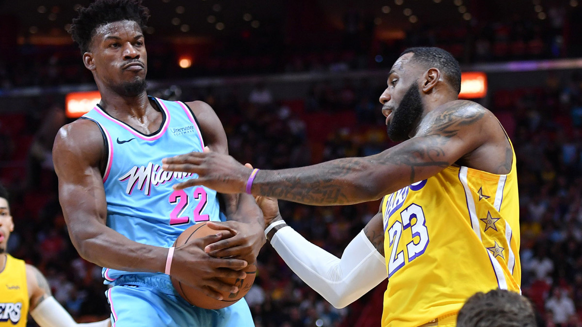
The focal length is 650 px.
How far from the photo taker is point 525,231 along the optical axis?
12820 mm

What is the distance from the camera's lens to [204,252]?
3061 mm

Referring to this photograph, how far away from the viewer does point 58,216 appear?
15.6 m

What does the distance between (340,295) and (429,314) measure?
98cm

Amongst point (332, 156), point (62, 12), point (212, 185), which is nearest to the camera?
point (212, 185)

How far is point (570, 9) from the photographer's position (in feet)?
65.4

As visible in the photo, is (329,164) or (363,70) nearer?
(329,164)

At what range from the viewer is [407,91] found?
3.48m

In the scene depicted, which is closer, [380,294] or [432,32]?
[380,294]

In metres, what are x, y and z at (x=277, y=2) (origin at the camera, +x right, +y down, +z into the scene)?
(-0.49, -5.73, 23.20)

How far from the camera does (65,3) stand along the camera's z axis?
2198 centimetres

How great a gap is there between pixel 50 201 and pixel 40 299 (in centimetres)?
1072

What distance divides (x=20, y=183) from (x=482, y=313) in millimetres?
16778

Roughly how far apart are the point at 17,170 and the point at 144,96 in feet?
50.5

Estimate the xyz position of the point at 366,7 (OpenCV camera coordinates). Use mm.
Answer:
(2622, -5396, 22594)

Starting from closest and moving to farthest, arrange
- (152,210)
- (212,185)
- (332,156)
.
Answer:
(212,185), (152,210), (332,156)

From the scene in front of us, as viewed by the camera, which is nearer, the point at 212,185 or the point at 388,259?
the point at 212,185

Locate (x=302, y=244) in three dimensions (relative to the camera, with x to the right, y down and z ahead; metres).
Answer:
(0.07, 0.52, 4.17)

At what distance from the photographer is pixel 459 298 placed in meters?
3.06

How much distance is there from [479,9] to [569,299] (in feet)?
43.8

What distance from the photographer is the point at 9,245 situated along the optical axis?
14984 mm

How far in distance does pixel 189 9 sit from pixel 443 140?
68.8ft

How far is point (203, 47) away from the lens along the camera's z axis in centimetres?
2697
